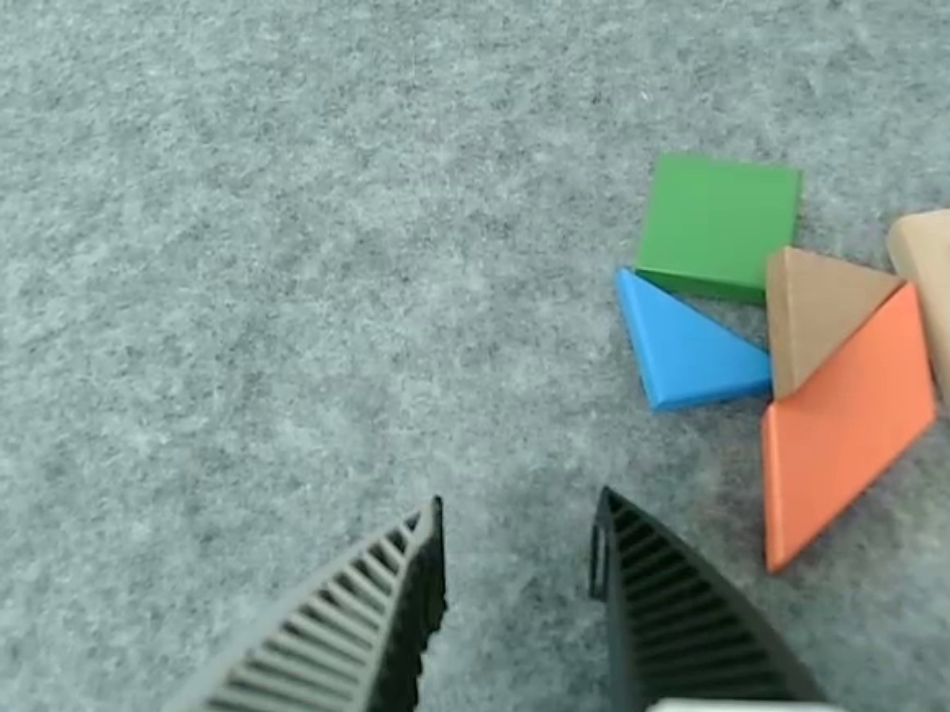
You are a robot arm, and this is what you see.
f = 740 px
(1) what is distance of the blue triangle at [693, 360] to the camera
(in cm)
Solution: 15.3 cm
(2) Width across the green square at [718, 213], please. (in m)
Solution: 0.032 m
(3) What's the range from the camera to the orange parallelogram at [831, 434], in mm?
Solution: 143 mm
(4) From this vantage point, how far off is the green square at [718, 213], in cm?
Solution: 16.9 cm
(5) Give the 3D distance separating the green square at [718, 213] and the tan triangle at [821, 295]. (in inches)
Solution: 1.2 in
